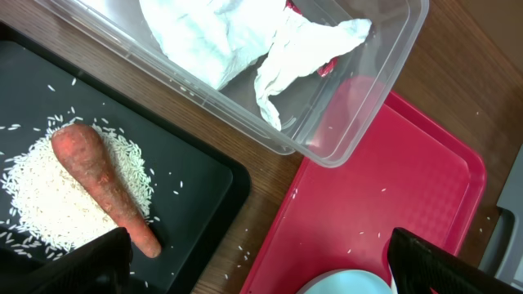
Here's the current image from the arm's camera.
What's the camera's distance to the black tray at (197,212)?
28.8 centimeters

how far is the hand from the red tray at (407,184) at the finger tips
34.6 centimeters

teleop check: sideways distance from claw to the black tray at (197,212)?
left: 7.0 centimeters

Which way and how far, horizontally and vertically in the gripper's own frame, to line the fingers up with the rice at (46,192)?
left: 19.8 centimeters; down: 7.1 centimeters

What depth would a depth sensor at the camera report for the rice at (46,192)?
24.2 centimeters

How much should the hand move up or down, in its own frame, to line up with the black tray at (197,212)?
down: 11.8 centimeters

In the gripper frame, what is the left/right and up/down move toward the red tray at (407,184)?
right: 20.5 centimeters; down: 13.8 centimeters

